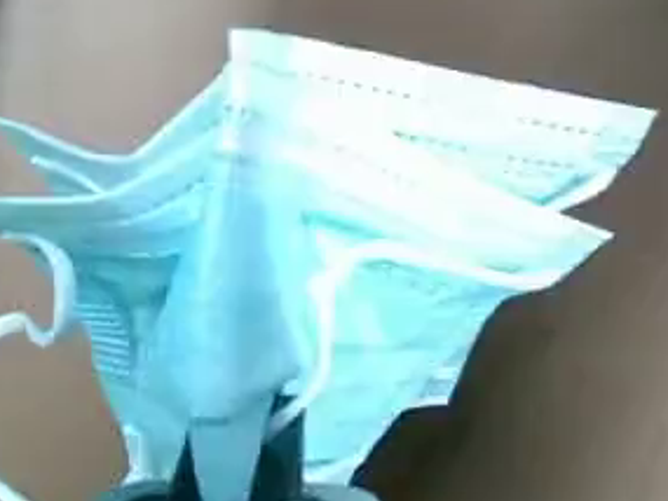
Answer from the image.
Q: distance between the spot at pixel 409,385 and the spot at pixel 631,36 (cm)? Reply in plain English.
The distance from the spot at pixel 409,385 to the spot at pixel 631,36 is 16.2 cm.

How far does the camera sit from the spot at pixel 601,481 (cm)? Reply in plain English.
The distance between the lens and the spot at pixel 601,481 is 38.3 cm.

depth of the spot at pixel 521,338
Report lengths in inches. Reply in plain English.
The spot at pixel 521,338 sits 13.7 in from the camera.

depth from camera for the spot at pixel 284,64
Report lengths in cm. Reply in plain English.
The estimated depth of the spot at pixel 284,64 from the camera is 14.8 cm.

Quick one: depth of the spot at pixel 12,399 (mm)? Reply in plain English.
The spot at pixel 12,399 is at a depth of 356 mm.

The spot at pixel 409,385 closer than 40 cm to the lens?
Yep

